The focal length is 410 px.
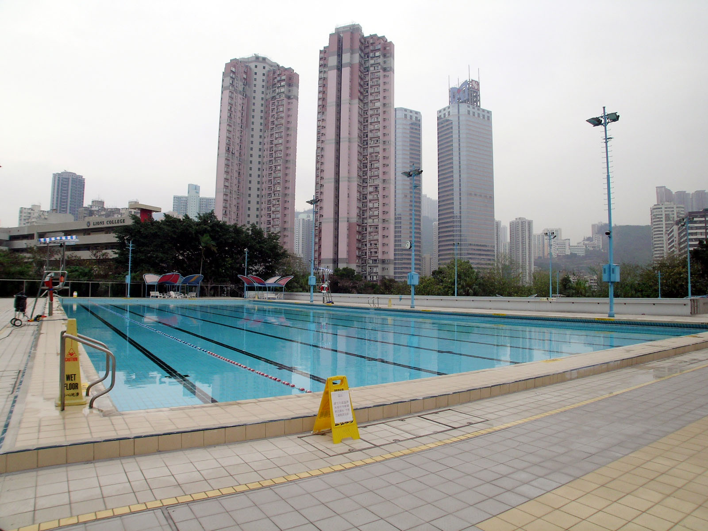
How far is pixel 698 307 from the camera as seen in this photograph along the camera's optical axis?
16.0 metres

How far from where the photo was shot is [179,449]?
325cm

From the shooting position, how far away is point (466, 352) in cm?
962

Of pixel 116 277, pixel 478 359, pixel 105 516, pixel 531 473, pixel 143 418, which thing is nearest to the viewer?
pixel 105 516

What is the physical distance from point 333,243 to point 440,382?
210 feet

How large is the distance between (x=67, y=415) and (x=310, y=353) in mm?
6039

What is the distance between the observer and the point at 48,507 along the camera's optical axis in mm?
2311

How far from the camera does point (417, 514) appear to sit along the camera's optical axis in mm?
2314

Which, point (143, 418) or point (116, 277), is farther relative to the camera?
point (116, 277)

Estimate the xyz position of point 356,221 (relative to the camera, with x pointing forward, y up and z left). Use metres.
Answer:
(68.44, 7.27, -0.41)

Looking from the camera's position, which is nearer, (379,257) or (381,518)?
(381,518)

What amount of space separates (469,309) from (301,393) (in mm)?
17108

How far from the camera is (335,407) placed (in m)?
3.52

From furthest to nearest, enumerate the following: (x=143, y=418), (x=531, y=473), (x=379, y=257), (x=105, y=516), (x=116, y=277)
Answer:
(x=379, y=257), (x=116, y=277), (x=143, y=418), (x=531, y=473), (x=105, y=516)

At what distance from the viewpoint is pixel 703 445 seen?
3.33m

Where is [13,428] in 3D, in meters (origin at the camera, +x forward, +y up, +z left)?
(3.36, -1.34, 2.80)

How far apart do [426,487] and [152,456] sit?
80.5 inches

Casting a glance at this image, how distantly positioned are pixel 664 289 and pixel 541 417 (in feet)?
107

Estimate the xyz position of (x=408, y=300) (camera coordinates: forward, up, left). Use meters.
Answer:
(28.48, -2.41, -3.80)

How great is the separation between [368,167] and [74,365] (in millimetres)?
68662

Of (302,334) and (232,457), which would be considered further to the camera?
(302,334)

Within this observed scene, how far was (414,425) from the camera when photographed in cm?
396

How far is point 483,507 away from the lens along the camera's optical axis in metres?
2.40
